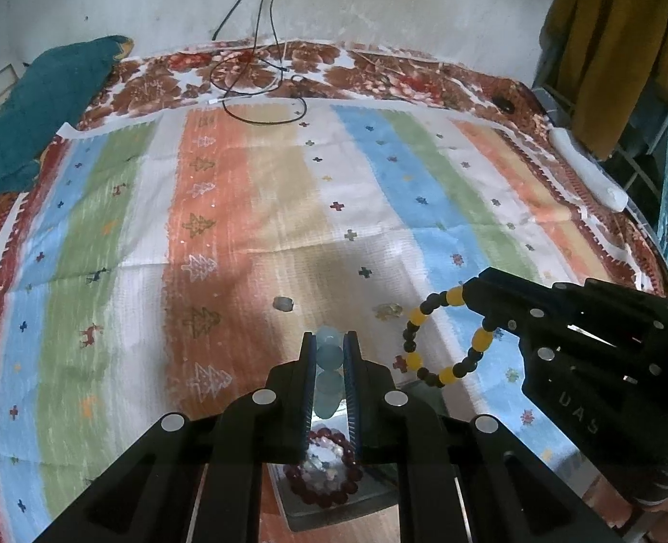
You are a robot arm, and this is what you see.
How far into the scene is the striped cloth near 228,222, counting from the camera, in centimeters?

35.6 cm

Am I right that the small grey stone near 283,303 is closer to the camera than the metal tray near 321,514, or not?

no

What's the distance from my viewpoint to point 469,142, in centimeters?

63.2 cm

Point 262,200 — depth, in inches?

15.3 in

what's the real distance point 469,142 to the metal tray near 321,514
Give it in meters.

0.774 m

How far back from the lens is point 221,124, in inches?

19.0 in

